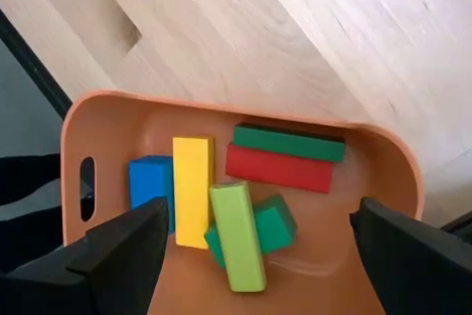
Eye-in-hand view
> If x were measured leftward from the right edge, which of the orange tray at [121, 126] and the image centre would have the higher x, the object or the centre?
the object
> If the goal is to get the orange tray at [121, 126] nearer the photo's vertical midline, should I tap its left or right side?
left
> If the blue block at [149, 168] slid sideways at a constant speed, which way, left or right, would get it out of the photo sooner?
left
